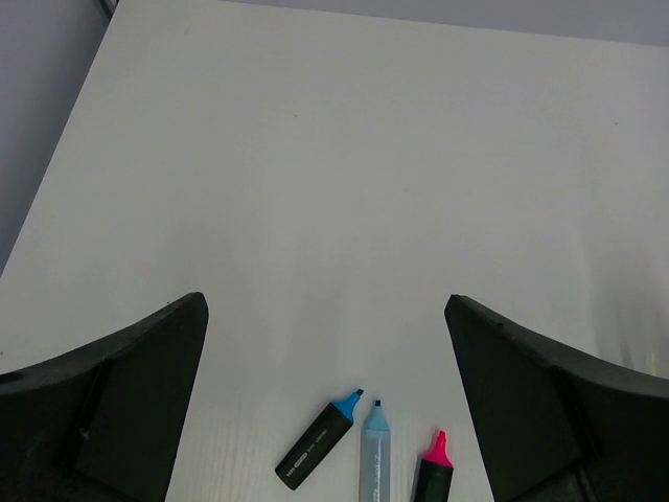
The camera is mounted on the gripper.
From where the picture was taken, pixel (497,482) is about 0.110 metres away.
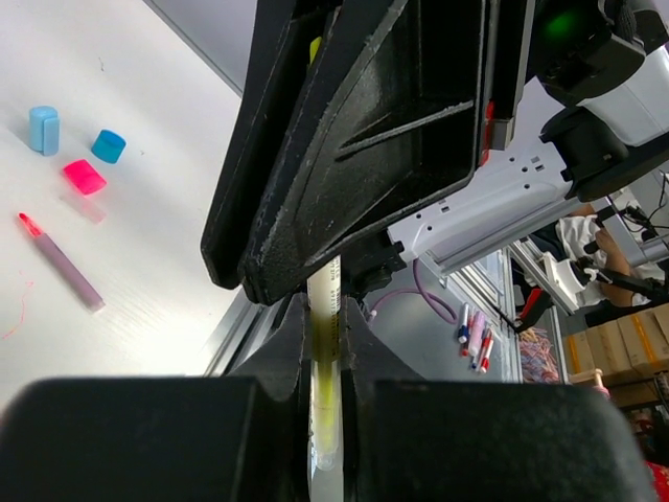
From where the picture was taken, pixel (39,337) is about 0.321 metres away.
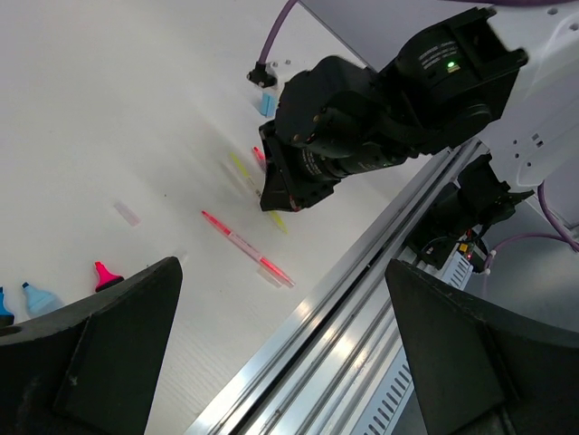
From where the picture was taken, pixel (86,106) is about 0.444 metres away.
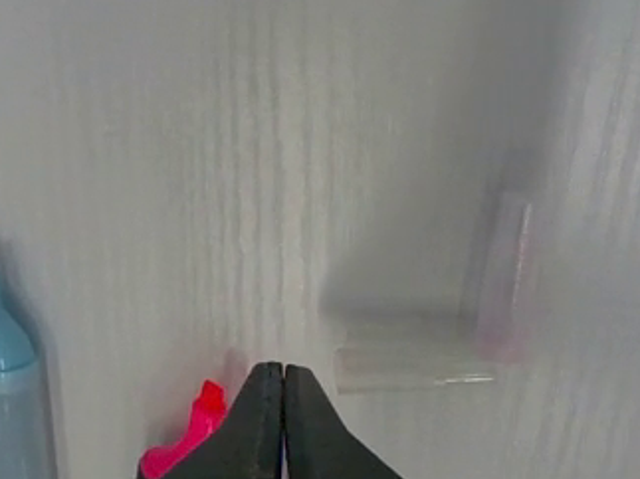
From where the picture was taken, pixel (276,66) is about 0.155 metres away.
